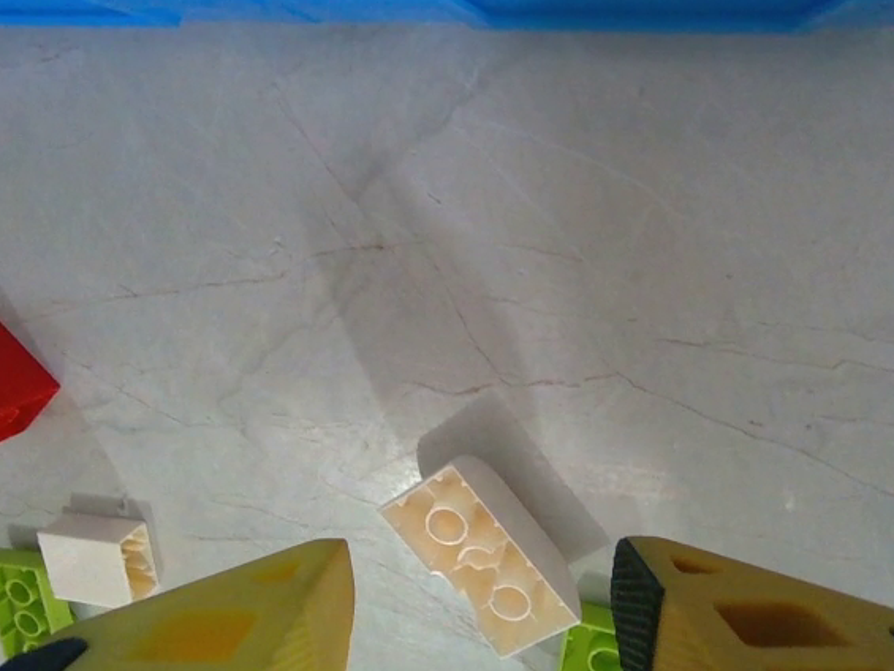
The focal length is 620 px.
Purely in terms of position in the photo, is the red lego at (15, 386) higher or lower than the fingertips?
higher

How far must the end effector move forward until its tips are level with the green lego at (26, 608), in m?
0.117 meters

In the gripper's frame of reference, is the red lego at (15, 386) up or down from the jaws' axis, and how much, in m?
0.045 meters down

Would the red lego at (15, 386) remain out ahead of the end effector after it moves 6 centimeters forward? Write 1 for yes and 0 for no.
1

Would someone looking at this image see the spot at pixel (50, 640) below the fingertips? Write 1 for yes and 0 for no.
1

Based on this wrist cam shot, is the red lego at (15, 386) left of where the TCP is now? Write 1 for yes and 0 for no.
1

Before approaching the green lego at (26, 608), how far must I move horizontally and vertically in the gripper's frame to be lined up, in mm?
194 millimeters to the left / 148 millimeters down

